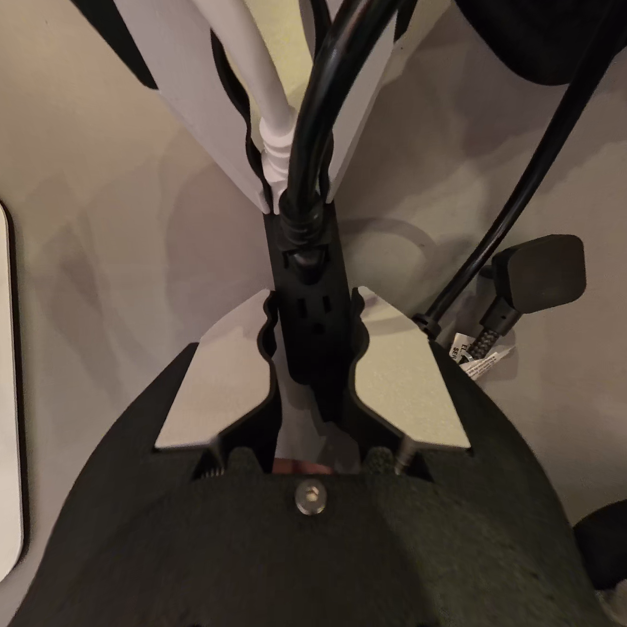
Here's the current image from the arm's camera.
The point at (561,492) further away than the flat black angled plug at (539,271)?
yes

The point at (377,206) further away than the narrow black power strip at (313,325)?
yes

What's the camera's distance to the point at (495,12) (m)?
I'd estimate 0.163 m.

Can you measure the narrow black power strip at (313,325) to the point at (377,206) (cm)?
Looks like 8.9 cm.

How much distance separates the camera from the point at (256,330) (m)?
Maybe 0.096 m.

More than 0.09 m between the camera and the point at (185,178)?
yes

